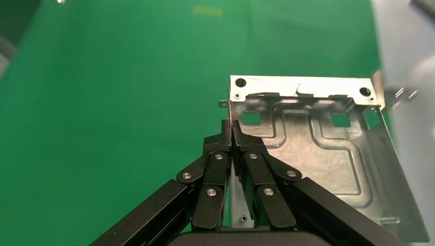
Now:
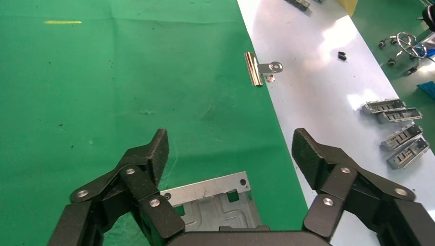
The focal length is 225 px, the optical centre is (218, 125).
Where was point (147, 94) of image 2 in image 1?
hidden
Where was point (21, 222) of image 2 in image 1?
[153, 180]
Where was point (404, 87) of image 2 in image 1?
out of view
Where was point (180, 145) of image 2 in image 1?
hidden
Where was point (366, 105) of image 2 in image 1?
out of view
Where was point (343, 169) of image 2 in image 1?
on the gripper
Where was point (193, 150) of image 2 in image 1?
hidden
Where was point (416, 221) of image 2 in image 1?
on the gripper
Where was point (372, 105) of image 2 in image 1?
out of view
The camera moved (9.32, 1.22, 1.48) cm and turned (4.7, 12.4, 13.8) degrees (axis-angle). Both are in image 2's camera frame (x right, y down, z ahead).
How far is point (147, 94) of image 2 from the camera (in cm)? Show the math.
Same point in image 1: hidden, so can't triangulate
Depth ≈ 33.8 cm
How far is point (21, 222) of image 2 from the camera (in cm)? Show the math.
Same point in image 1: (153, 180)
Lens distortion: small
Without the rotation = (153, 180) rotated by (-4.7, -12.4, -13.8) degrees = (113, 228)
Disparity in x = 113 - 21 = 92 px
Pixels from centre = 113 - 218 = -105 px
Depth = (focal length · move right - pixels from centre · move ahead) / disparity = (225 · 9.32 - (-105) · 1.48) / 92 = (2097 - (-155.4)) / 92 = 2252.4 / 92 = 24.5 cm
